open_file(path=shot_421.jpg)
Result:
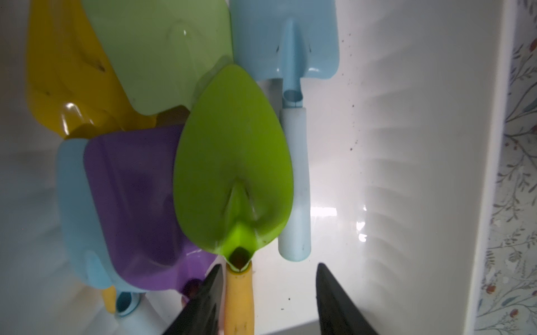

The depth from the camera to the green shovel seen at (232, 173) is 10 cm.
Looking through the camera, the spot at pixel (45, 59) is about 9 cm away.
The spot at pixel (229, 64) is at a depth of 11 cm.
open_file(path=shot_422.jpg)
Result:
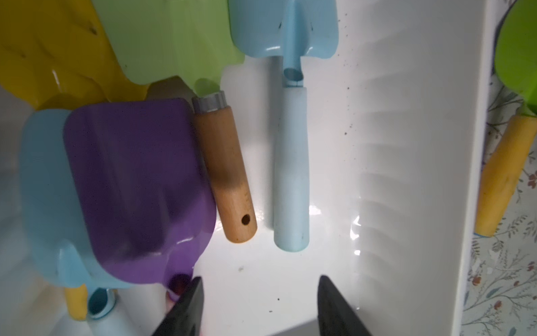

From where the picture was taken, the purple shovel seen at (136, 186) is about 10 cm away.
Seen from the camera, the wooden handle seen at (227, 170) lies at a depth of 12 cm.
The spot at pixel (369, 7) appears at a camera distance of 15 cm.
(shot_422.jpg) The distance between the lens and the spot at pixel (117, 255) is 10 cm.
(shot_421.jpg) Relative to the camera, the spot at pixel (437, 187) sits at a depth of 11 cm.
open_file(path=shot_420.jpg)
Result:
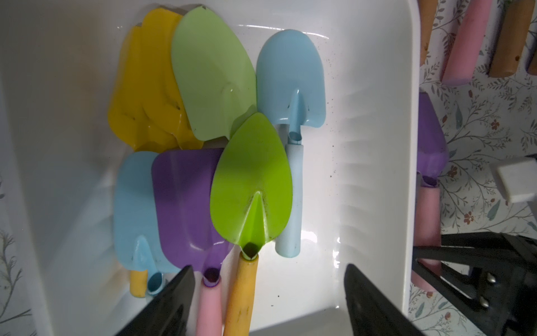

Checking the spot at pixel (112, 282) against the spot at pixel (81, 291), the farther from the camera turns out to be the spot at pixel (112, 282).
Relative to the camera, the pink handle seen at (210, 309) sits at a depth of 16 cm.
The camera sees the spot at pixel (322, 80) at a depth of 18 cm.
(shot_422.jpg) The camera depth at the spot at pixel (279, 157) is 14 cm.
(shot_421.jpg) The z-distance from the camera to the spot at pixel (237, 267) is 11 cm.
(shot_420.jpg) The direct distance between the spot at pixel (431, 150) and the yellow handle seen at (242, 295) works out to 23 cm.
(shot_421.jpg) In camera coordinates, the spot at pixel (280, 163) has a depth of 10 cm.
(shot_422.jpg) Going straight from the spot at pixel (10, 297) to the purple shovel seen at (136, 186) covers 8 cm.
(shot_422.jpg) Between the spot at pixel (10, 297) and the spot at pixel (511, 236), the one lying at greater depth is the spot at pixel (511, 236).
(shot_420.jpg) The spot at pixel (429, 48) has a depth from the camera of 22 cm.
